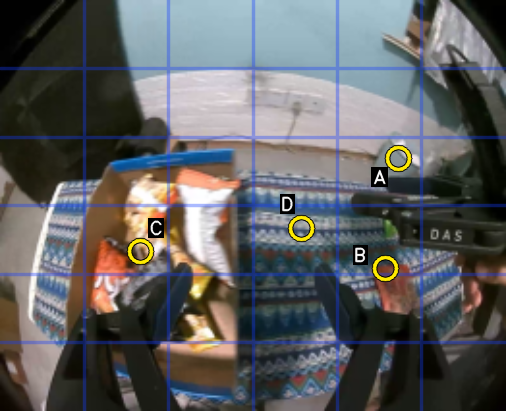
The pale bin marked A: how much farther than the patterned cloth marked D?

The offset in depth of the pale bin marked A relative to the patterned cloth marked D is 333 millimetres.

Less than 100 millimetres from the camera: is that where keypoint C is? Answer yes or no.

No

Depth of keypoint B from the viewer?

Along the camera's viewing axis, keypoint B is 292 millimetres out.

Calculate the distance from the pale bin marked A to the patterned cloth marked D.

The patterned cloth marked D lies at a distance from the pale bin marked A of about 724 millimetres.

